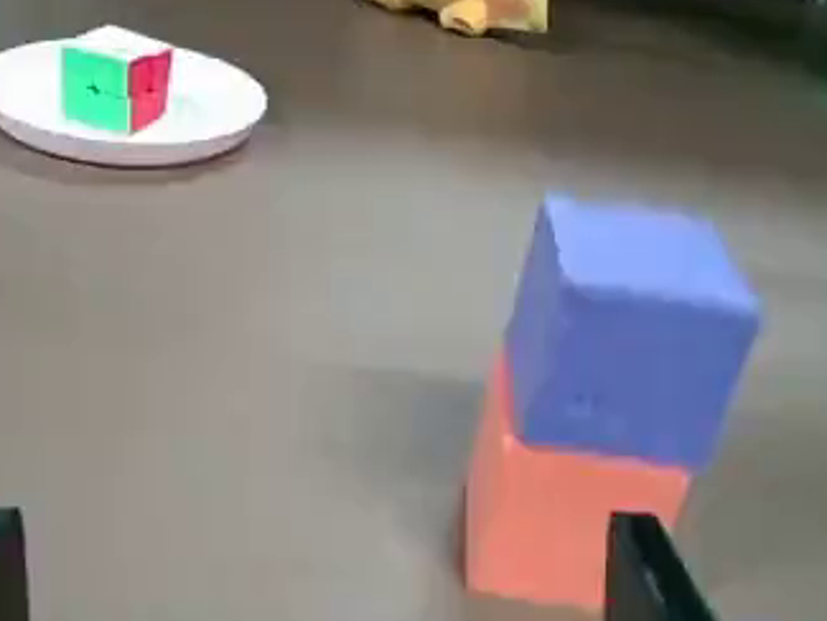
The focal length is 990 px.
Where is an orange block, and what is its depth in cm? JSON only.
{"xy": [555, 528], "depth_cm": 32.0}
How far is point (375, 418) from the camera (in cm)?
41.1
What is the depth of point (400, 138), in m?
0.700
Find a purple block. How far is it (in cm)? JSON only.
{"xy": [624, 329], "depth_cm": 28.6}
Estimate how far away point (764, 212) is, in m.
0.691
